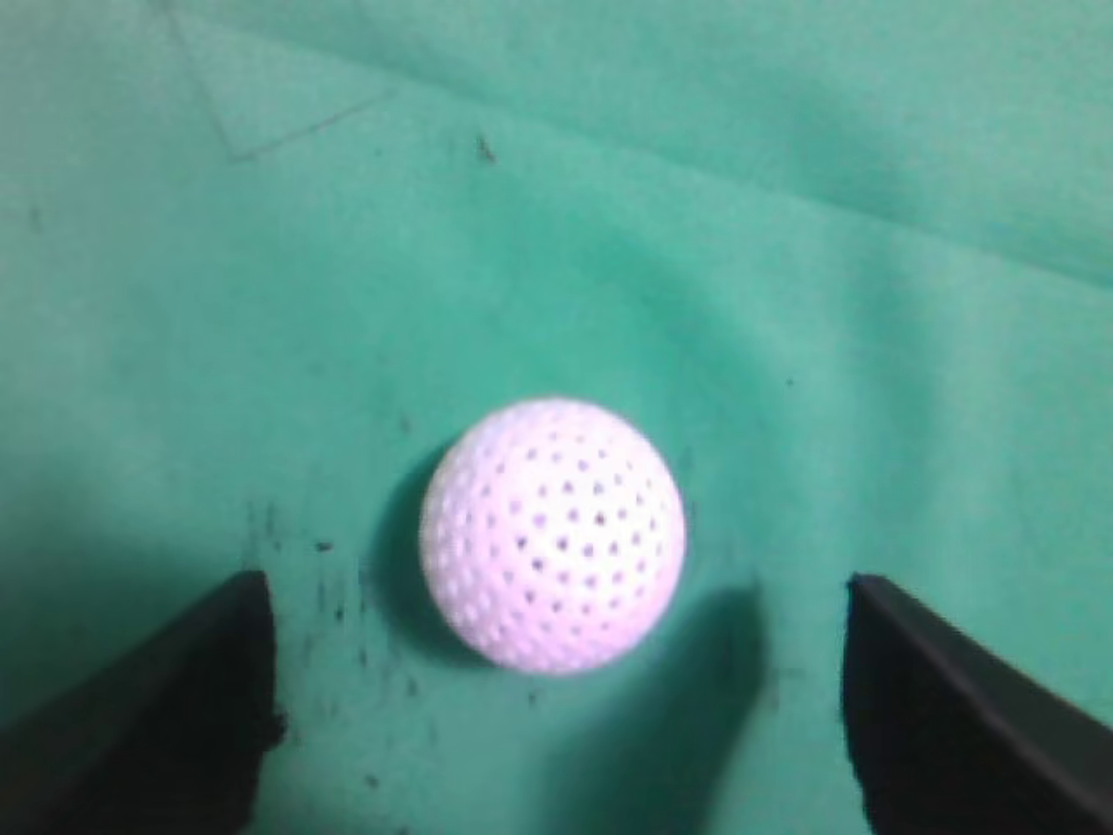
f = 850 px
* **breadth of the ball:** 4.0 cm
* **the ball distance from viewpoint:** 11.8 cm
